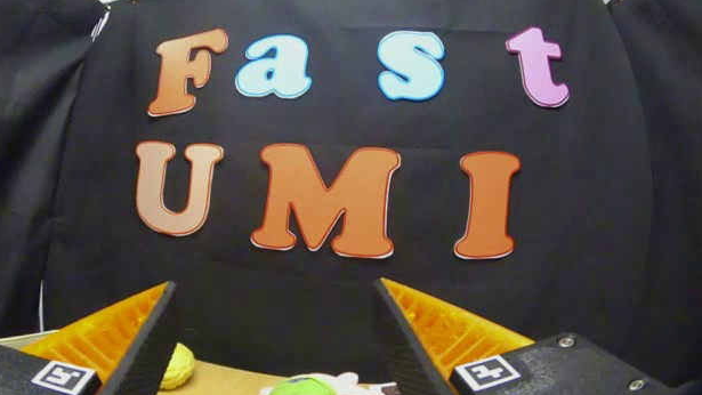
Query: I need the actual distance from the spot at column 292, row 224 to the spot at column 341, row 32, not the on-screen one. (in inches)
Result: 26.7 inches.
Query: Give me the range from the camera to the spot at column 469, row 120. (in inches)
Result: 37.7 inches.
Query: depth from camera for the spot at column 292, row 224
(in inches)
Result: 37.0 inches.
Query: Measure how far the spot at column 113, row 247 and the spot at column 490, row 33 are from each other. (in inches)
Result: 54.5 inches.
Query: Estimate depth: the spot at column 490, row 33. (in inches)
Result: 39.8 inches.
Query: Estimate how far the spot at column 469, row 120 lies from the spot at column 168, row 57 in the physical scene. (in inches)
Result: 39.5 inches.
